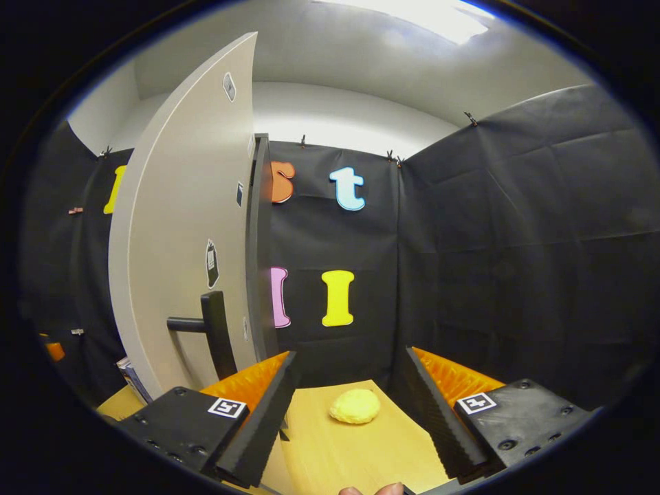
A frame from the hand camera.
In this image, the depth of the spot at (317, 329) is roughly 991 millimetres.
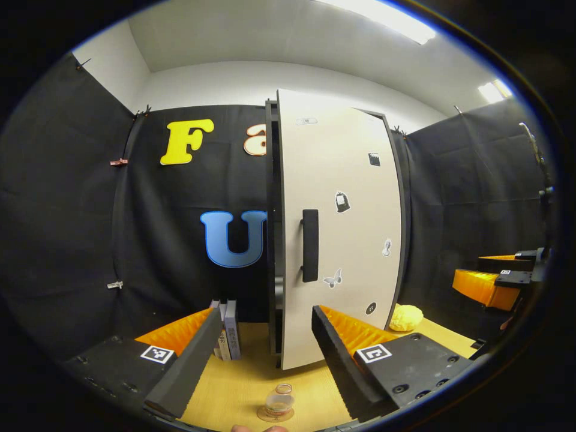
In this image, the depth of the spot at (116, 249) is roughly 654 millimetres.
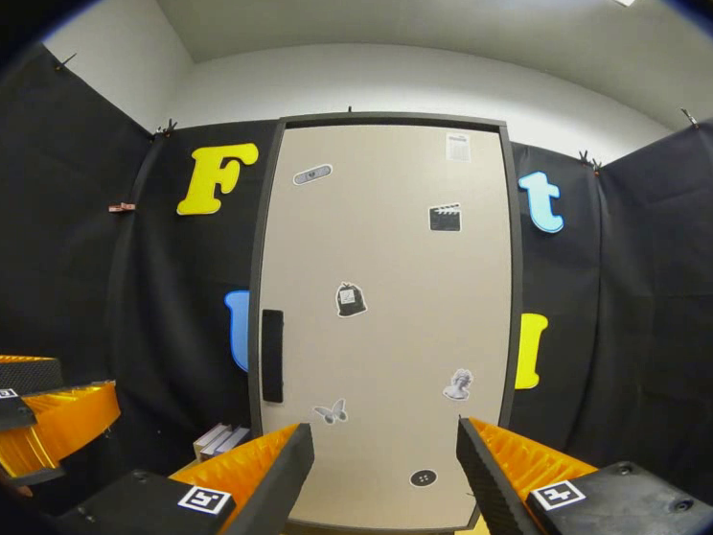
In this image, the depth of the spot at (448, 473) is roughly 334 millimetres.
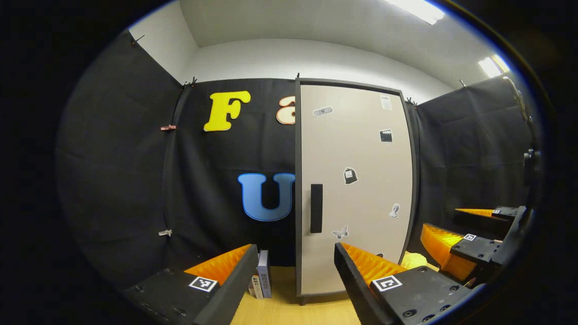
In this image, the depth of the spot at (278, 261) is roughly 802 millimetres.
